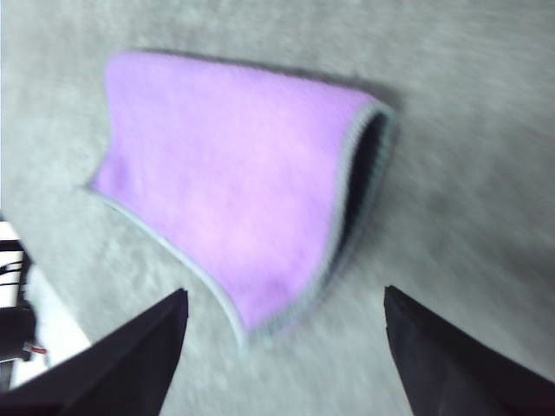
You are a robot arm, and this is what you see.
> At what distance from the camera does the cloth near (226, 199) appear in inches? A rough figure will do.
9 inches.
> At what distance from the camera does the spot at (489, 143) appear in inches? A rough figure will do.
5 inches.
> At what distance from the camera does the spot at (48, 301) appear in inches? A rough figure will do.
17 inches.
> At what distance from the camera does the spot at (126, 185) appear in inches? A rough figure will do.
12 inches.
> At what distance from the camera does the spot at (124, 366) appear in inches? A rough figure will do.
3 inches.
